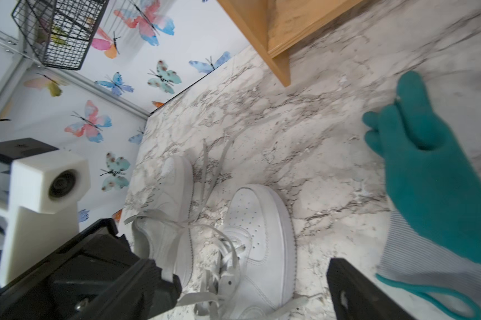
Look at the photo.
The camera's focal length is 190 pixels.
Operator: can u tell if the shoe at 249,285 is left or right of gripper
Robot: right
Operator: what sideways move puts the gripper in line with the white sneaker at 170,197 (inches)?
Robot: left: 5.6
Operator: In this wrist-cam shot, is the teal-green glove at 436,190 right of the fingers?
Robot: yes
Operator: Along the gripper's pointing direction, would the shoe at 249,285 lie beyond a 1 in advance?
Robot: yes
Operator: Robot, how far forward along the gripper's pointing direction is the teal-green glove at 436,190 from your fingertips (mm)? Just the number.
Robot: 75
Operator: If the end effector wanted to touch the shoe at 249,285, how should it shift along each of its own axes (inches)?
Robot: right: 0.5, then down: 4.7, then forward: 2.7
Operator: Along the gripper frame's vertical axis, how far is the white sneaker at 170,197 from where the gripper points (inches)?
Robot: down: 5.6
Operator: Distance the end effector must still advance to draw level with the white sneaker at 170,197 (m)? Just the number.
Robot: 0.256
